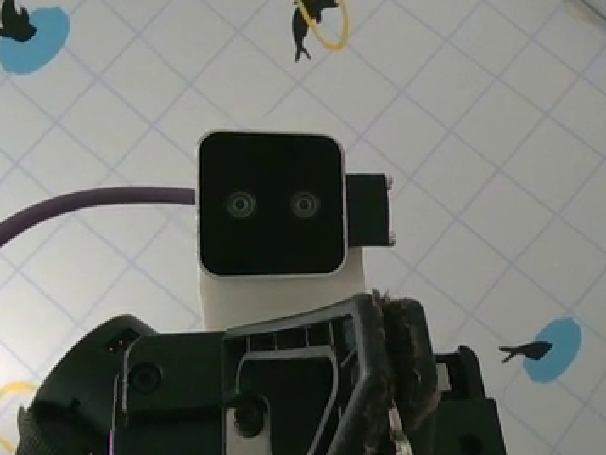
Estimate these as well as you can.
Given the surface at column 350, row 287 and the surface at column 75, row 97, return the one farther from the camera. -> The surface at column 75, row 97.
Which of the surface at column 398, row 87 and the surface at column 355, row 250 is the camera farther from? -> The surface at column 398, row 87.
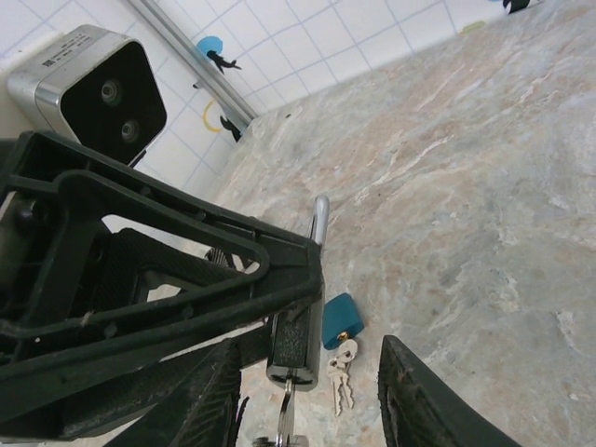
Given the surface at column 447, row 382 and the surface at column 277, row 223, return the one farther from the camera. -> The surface at column 277, row 223.
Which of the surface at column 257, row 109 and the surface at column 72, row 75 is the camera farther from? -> The surface at column 257, row 109.
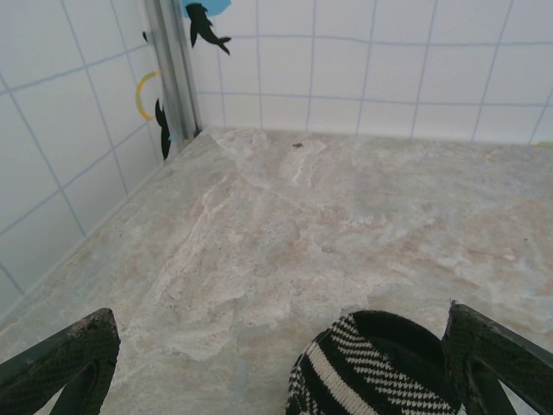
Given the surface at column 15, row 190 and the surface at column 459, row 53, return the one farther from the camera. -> The surface at column 459, row 53.
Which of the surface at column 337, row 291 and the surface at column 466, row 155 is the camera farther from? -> The surface at column 466, row 155.
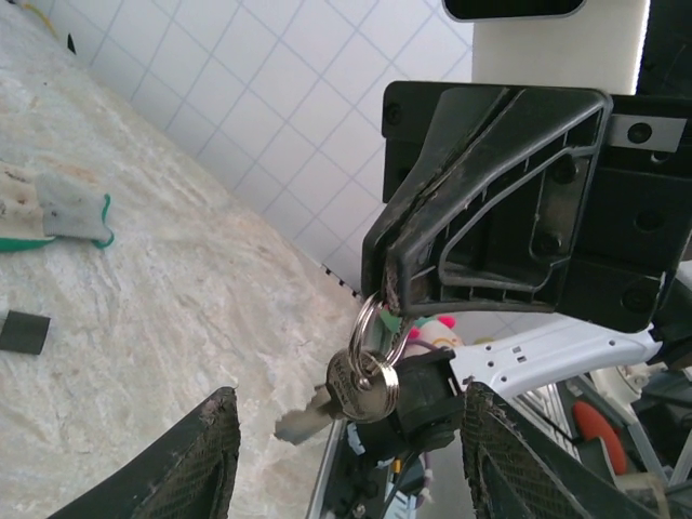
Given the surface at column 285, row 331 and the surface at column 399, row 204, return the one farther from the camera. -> The surface at column 285, row 331.
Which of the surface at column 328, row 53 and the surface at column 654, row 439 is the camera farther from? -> The surface at column 654, row 439.
